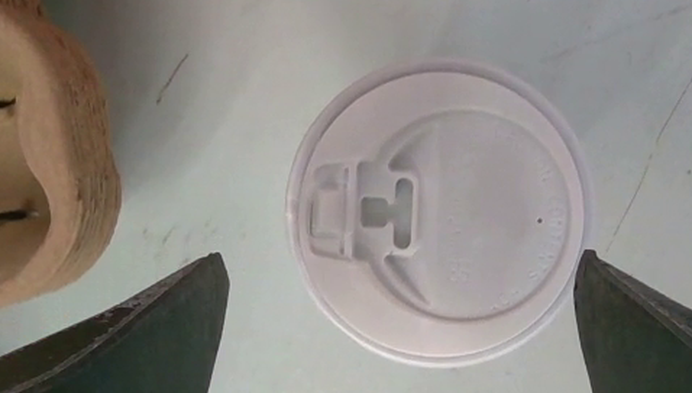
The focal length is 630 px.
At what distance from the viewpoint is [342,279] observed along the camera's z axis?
17.3 centimetres

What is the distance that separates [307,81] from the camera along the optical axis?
27.7 centimetres

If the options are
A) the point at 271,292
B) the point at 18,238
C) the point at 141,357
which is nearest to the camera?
the point at 141,357

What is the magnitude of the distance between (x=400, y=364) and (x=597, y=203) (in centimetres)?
11.1

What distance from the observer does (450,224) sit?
170 millimetres

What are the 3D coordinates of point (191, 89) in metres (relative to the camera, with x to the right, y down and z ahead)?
(-0.067, -0.047, 0.283)

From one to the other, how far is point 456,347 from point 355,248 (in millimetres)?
40

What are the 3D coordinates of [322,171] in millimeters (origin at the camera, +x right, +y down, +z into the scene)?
(-6, -7, 172)

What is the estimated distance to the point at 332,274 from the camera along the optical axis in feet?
0.567

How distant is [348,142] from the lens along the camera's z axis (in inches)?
6.72

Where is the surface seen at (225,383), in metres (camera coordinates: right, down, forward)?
(-0.053, 0.083, 0.284)

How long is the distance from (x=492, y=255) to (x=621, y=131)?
0.128 metres

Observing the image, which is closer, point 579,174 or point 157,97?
point 579,174

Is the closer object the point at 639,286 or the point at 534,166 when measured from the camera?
the point at 639,286

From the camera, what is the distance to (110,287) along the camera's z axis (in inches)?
11.40

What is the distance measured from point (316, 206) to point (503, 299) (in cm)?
5.8

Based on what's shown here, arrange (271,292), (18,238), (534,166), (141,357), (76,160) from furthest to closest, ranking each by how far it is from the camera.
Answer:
1. (271,292)
2. (18,238)
3. (76,160)
4. (534,166)
5. (141,357)

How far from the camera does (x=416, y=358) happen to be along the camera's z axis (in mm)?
177

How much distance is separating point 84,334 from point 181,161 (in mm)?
190

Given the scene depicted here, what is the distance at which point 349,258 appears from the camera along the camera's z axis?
17.3cm

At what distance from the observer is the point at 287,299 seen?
0.280m

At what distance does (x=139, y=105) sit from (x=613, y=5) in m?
0.212
